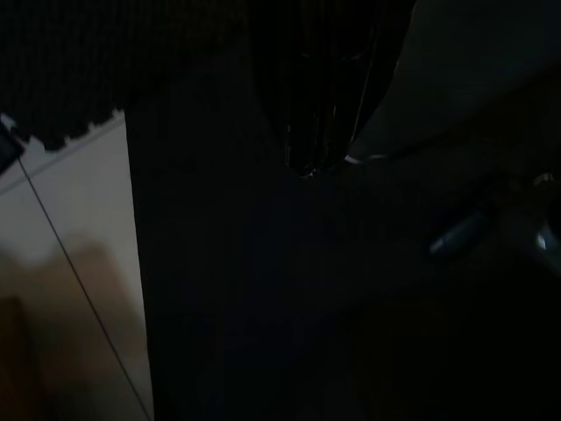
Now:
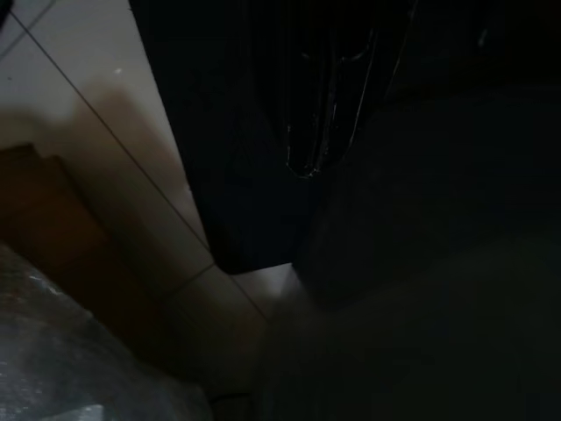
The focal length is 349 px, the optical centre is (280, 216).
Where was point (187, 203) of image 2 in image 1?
[143, 370]
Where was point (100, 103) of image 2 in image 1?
[77, 255]
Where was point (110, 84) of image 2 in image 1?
[92, 239]
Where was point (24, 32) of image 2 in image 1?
[24, 179]
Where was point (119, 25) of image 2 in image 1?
[116, 188]
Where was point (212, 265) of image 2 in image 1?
out of view
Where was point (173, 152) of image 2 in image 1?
[140, 315]
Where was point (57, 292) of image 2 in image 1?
out of view
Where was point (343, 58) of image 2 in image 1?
on the gripper
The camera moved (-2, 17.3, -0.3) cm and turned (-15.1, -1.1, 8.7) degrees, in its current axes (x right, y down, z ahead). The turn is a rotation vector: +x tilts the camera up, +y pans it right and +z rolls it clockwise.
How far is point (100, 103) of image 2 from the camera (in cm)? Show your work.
Same point in image 1: (77, 255)
Lens distortion: small
Corrected for the turn = (77, 255) rotated by (15.1, 1.1, -8.7) degrees = (88, 192)
Parallax in y = 192 - 103 = 89 px
Pixels from centre = 192 - 216 = -24 px
Depth = (focal length * move down - pixels from centre * move ahead) / parallax = (349 * 17.3 - (-24) * (-0.3)) / 89 = (6037.7 - 7.2) / 89 = 6030.5 / 89 = 67.8 cm
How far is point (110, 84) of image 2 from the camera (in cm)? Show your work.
Same point in image 1: (92, 239)
Lens distortion: small
Corrected for the turn = (92, 239) rotated by (15.1, 1.1, -8.7) degrees = (98, 175)
Parallax in y = 175 - 84 = 91 px
Pixels from centre = 175 - 216 = -41 px
Depth = (focal length * move down - pixels from centre * move ahead) / parallax = (349 * 17.3 - (-41) * (-0.3)) / 91 = (6037.7 - 12.3) / 91 = 6025.4 / 91 = 66.2 cm
